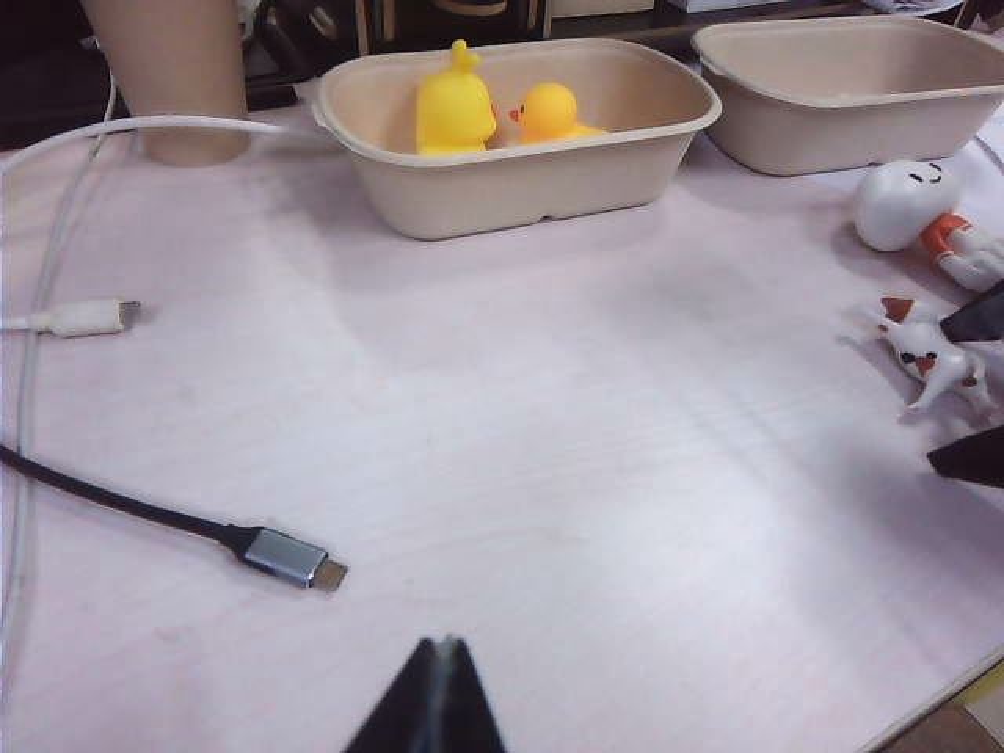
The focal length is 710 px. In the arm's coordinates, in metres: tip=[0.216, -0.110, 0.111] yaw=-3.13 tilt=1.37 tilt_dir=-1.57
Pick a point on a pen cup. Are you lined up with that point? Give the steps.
Pen cup: at (170, 71)
Going straight down, the gripper lands: below the image
Offset right in the image ~ -0.151 m
Offset up in the image ~ 0.289 m
Image right, in the arm's axes = (cos(yaw), sin(yaw)) = (cos(-3.13), sin(-3.13)) = (-1.000, -0.012)
Image up, in the arm's axes = (-sin(yaw), cos(yaw)) = (0.012, -1.000)
Move = offset right * image right + offset up * image up = -0.151 * (-1.000, -0.012) + 0.289 * (0.012, -1.000) = (0.154, -0.287) m
Target = tip + move = (0.216, -0.110) + (0.154, -0.287) = (0.370, -0.397) m
Distance to move = sqrt(0.154**2 + (-0.287)**2) = 0.326 m
Lined up (within 0.02 m)? 0.326 >= 0.02, so no
